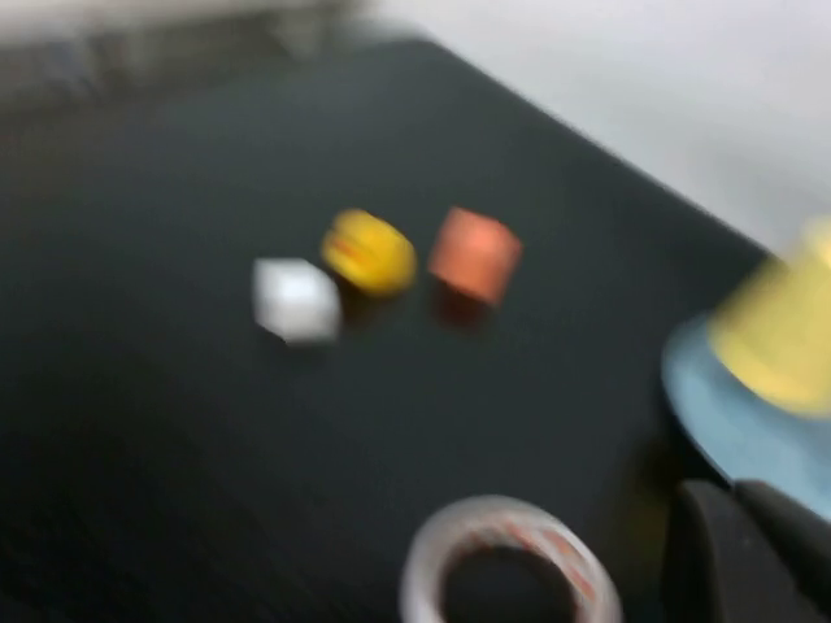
Imagine showing someone this image flipped left-to-right; which object would they see farther right, the white cube seen at (295, 295) or the orange cube seen at (477, 252)?
the white cube
Should I tell a person facing the camera to turn to their right from the white cube seen at (295, 295) to find the orange cube seen at (477, 252)?
no
With y measured upward from the image's bottom edge, which of the yellow duck or the tape roll comes first when sorting by y descending?
the yellow duck
Treating the picture as a map oriented with south at the top, which is further south: the tape roll or the yellow duck?
the yellow duck
